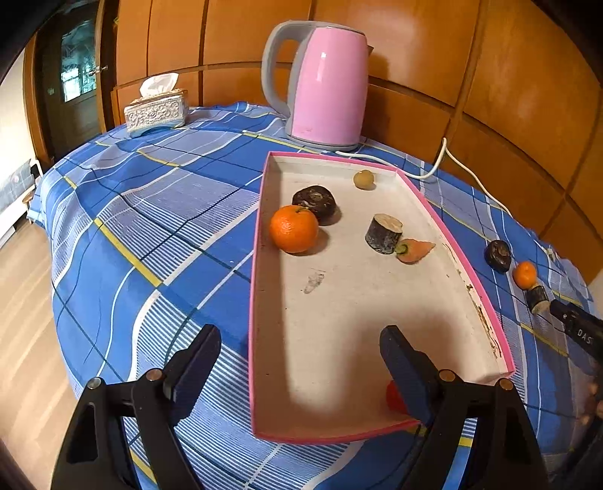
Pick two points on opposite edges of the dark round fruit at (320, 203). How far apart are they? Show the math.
Real size ~ 4.1 cm
Opposite edges: (300, 190), (334, 212)
Size in pixels = sqrt((334 - 300)**2 + (212 - 190)**2) = 40 px
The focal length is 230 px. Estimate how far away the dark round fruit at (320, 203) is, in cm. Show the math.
Distance from the camera = focal length * real size / size in pixels = 230 * 4.1 / 40 = 23.6 cm
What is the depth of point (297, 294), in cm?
17.0
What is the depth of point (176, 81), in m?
0.412
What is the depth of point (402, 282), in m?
0.189
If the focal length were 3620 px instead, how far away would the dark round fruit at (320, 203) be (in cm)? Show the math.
Distance from the camera = focal length * real size / size in pixels = 3620 * 4.1 / 40 = 371.0 cm
